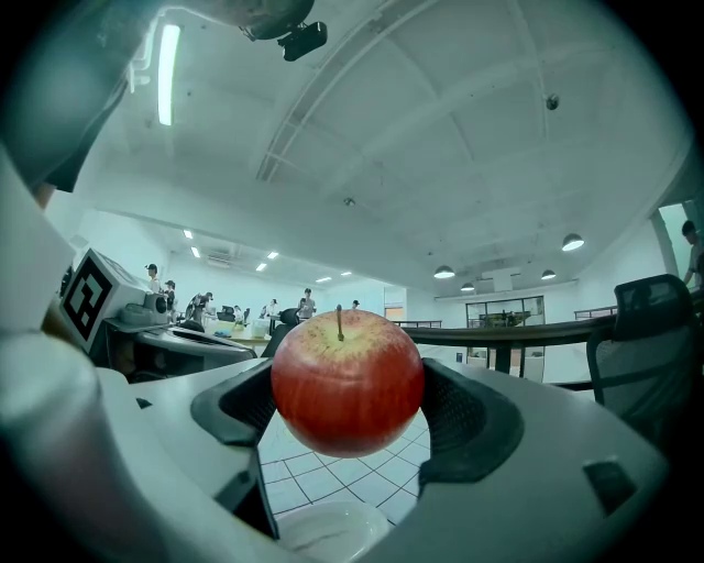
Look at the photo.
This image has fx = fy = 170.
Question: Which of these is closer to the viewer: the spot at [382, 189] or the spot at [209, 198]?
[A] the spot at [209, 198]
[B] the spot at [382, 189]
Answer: [A]

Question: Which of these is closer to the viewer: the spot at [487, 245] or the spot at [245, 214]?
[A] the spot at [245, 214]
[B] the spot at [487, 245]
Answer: [A]

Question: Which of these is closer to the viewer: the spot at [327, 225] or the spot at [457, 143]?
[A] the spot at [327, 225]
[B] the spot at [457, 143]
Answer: [B]

